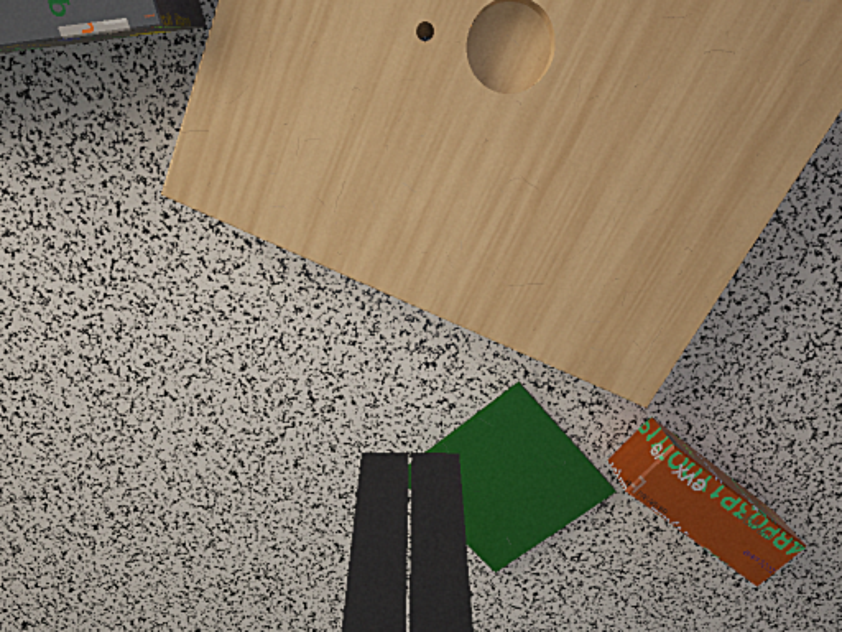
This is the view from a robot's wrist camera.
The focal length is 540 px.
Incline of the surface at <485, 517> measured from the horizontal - 0°
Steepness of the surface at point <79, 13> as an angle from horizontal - 10°
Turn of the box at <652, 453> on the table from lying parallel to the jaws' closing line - 36°
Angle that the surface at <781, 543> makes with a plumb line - 89°
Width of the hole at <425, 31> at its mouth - 0.5 cm
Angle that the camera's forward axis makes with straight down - 18°
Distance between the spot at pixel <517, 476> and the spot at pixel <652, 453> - 4.9 cm
